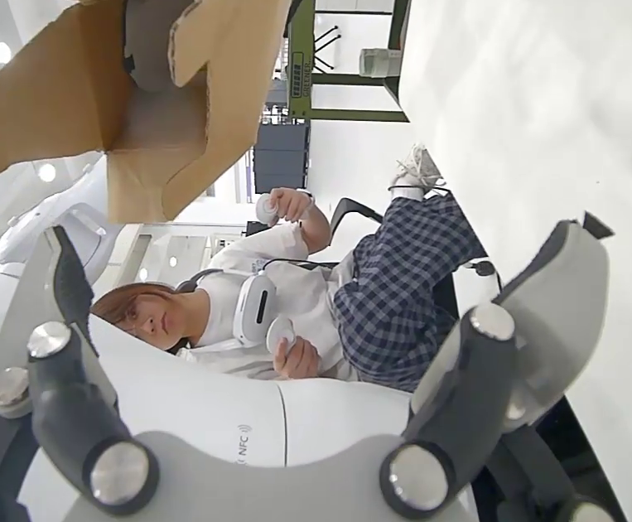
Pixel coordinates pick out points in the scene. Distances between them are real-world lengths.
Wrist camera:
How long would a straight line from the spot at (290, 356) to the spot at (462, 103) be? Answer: roughly 22.7 inches
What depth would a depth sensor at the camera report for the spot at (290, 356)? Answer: It's about 32.1 inches away.
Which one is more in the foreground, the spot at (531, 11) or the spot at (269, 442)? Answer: The spot at (531, 11).
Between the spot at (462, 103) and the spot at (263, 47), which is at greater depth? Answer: The spot at (462, 103) is farther.
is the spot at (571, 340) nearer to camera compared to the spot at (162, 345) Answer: Yes.
